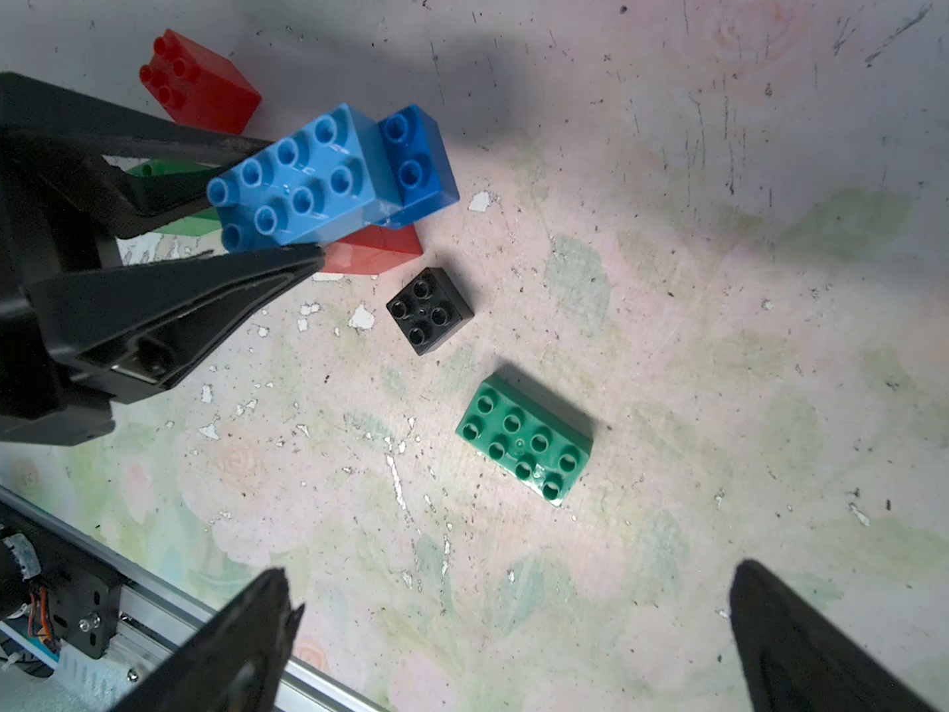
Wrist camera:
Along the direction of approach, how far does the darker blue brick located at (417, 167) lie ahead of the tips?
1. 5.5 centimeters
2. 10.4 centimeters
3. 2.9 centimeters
2
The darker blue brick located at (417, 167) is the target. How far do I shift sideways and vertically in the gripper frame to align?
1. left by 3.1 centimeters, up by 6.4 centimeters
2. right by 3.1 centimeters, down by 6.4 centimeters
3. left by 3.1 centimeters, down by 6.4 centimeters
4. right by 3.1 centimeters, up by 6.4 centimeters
1
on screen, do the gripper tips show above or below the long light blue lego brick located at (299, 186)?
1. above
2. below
2
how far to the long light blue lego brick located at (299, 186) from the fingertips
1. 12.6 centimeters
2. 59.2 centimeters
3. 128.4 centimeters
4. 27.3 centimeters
1
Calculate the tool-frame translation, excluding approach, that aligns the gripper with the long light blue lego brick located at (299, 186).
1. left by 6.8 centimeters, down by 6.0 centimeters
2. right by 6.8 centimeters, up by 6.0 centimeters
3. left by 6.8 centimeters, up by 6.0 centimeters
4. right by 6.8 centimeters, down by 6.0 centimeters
3
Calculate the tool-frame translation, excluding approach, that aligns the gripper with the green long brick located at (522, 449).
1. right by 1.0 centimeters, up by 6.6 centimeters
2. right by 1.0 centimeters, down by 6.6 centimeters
2
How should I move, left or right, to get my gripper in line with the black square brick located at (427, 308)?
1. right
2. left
2
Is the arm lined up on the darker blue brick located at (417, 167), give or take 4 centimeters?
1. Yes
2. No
2
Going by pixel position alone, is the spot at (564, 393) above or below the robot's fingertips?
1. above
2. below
1
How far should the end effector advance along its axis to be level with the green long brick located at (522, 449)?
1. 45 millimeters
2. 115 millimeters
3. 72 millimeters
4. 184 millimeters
2
